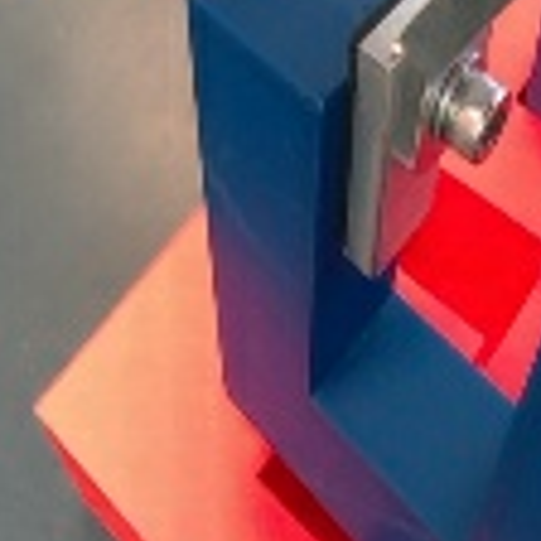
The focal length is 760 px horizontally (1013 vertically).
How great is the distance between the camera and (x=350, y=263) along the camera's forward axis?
15.3 cm

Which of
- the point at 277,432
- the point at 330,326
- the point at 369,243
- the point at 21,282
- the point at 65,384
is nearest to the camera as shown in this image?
the point at 369,243

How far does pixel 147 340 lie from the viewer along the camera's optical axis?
9.04 inches

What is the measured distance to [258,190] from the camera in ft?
0.465

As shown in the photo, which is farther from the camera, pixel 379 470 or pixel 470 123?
pixel 379 470

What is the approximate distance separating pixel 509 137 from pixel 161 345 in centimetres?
12.6

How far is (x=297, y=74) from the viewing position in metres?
0.120

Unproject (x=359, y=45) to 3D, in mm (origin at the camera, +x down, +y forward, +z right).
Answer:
(-26, 116, 14)

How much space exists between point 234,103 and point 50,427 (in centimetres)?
11.7

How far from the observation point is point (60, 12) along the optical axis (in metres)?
0.382

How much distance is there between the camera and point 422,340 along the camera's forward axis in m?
0.177

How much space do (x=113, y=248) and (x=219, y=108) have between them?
0.185 meters

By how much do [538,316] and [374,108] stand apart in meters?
0.135

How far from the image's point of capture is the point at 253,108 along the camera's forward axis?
5.12 inches

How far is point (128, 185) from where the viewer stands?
1.078 ft

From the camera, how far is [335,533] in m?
0.241

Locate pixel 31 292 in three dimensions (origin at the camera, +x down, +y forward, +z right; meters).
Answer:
(0.007, 0.308, -0.098)

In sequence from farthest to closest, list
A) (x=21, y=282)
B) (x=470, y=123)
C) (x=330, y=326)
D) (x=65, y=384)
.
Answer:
(x=21, y=282)
(x=65, y=384)
(x=330, y=326)
(x=470, y=123)

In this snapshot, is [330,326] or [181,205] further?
[181,205]

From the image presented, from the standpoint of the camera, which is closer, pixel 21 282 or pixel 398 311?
pixel 398 311

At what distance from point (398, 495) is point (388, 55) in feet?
0.256

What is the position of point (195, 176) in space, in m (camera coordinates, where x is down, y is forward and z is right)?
(-0.030, 0.328, -0.032)

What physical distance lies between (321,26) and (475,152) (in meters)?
0.030
